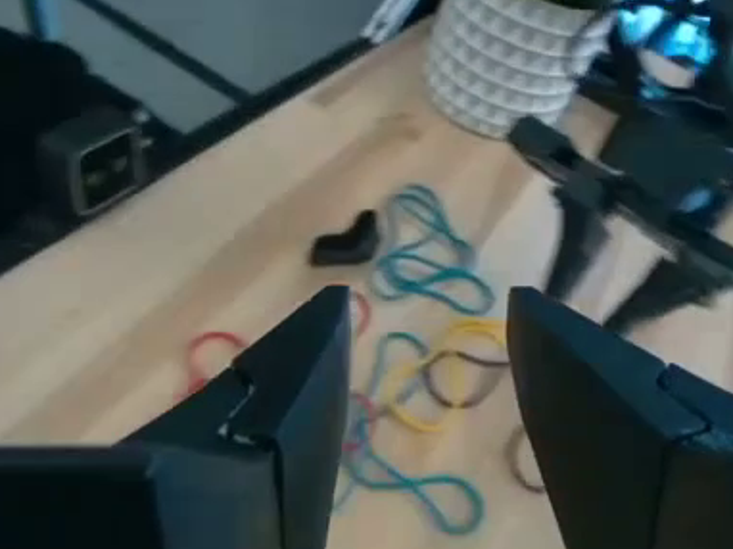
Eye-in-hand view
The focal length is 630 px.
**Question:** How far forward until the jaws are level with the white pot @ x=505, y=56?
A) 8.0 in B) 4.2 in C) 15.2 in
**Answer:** C)

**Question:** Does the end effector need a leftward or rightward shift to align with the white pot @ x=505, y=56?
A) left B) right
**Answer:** B)

